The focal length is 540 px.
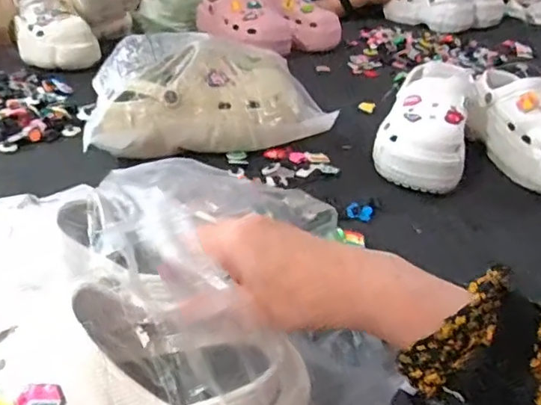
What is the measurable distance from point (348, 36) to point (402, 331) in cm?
117.6

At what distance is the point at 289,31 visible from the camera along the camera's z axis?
1160 mm

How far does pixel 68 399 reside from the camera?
0.963 ft

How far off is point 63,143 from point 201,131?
19.8 centimetres

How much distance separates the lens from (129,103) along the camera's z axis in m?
0.680

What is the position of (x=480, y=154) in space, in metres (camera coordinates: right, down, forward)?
(0.323, -0.074, 0.836)

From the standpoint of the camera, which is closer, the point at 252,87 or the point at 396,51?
the point at 252,87

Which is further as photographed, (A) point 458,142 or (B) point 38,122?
(B) point 38,122

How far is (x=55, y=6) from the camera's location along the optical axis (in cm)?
104.1

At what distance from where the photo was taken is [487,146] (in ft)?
2.648

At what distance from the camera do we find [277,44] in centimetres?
110.4

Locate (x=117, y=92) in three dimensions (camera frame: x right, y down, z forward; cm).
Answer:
(-20.0, -14.4, 71.6)

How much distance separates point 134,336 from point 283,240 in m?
0.102

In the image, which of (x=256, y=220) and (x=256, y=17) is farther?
(x=256, y=17)

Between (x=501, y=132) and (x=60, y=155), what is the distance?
0.604 metres

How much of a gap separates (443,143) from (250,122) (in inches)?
9.84

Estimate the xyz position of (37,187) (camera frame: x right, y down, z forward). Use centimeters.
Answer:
(-28.2, -1.8, 66.2)

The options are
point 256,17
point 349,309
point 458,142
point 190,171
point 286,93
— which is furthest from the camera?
point 256,17

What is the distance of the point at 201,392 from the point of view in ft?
0.988

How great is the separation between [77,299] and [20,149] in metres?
0.492

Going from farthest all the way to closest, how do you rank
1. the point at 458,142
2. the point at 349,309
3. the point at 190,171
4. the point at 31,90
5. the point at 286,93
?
the point at 31,90 > the point at 286,93 > the point at 458,142 > the point at 190,171 > the point at 349,309

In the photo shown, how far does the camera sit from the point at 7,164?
0.698 metres

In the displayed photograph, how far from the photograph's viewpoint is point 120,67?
0.748m
